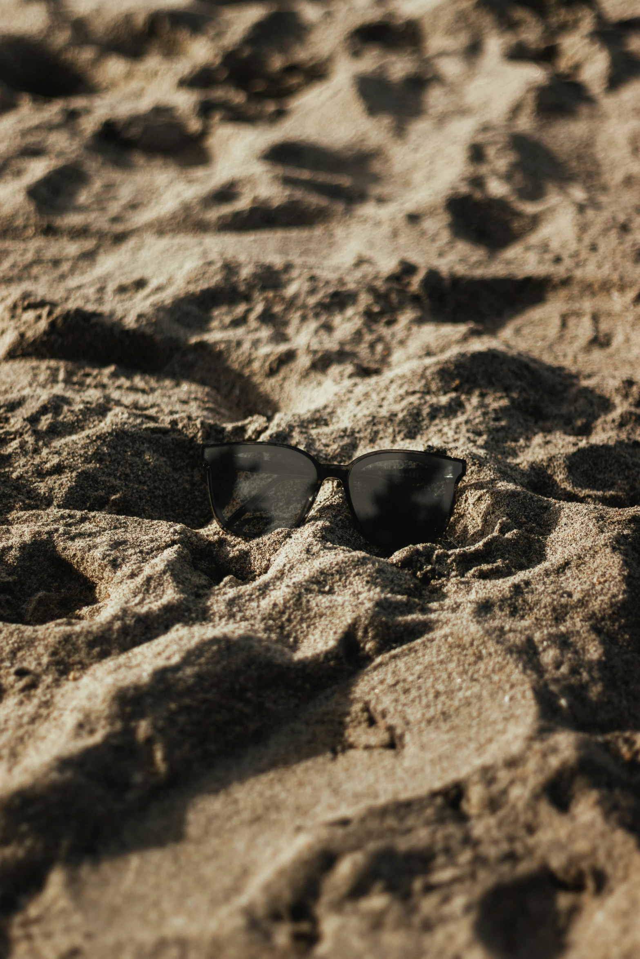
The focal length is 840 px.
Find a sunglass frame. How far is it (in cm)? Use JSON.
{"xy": [323, 476], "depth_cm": 47.2}
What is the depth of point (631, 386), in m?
0.548
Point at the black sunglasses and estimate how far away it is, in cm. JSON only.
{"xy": [366, 480], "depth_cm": 46.8}
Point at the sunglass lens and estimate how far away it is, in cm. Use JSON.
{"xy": [403, 497], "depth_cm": 46.3}
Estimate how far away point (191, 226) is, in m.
0.699
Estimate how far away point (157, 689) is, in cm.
35.3
